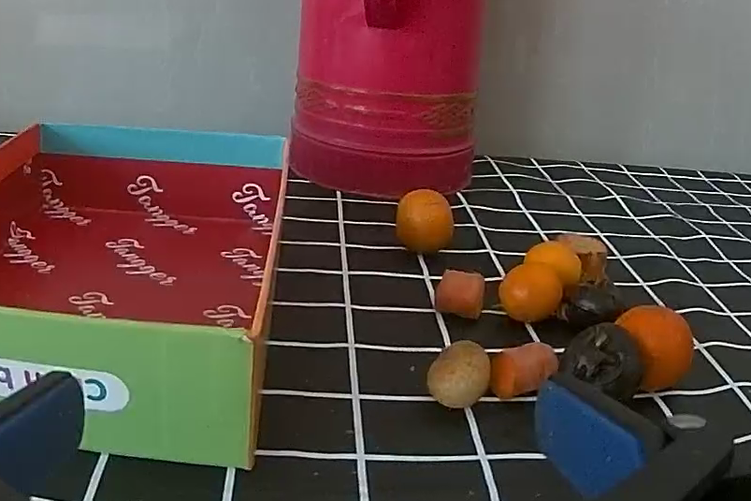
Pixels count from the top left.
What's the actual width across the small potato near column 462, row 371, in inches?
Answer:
1.1 inches
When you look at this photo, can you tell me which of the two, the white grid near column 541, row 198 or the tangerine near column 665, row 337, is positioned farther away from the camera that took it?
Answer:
the white grid
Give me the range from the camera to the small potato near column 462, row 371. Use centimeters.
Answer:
26.8 centimeters
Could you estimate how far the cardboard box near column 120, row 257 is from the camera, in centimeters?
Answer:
37.8 centimeters
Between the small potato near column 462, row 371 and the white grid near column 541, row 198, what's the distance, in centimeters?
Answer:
29.7 centimeters
